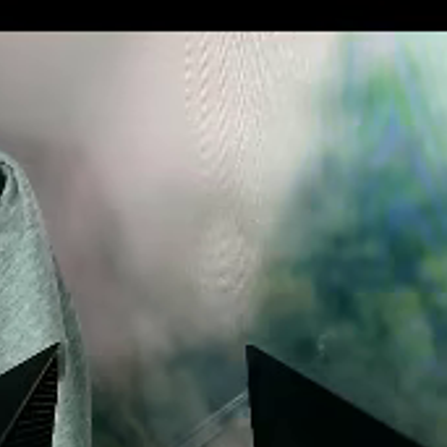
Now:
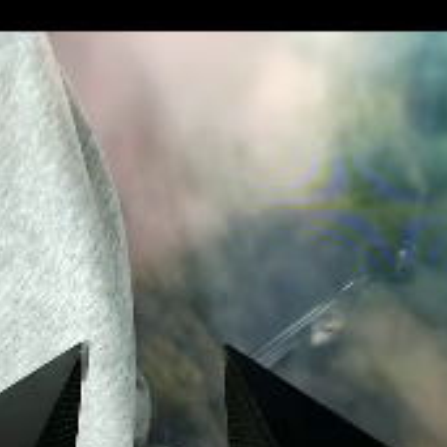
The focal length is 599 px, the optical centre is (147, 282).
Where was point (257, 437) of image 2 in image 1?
on the gripper
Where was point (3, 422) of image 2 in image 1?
on the gripper
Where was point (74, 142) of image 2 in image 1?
[57, 302]
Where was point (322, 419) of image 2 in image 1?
on the gripper
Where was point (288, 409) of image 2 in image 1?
on the gripper
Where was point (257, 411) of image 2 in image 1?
on the gripper
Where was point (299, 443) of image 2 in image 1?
on the gripper
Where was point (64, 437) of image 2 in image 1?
on the gripper
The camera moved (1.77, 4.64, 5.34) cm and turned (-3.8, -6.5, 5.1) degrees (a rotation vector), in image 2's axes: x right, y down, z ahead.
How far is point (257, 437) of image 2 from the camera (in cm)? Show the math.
In image 1: it moves with the camera, so can't triangulate
Estimated depth ~ 15.6 cm
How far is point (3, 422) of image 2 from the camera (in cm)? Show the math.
In image 1: it moves with the camera, so can't triangulate
Estimated depth ~ 13.7 cm
